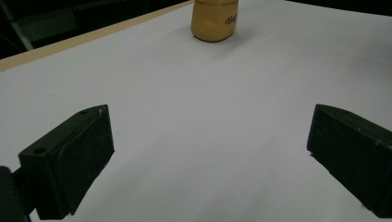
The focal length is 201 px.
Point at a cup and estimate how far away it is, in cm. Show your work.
Location: (214, 19)
Opposite edges: (191, 21), (236, 21)
Apparent size = 236 - 191 = 45 px
Physical size ≈ 7.5 cm
Depth = focal length · physical size / apparent size = 201 · 7.5 / 45 = 33.5 cm
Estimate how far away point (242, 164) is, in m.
0.171
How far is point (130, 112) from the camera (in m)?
0.220
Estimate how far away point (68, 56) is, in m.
0.320
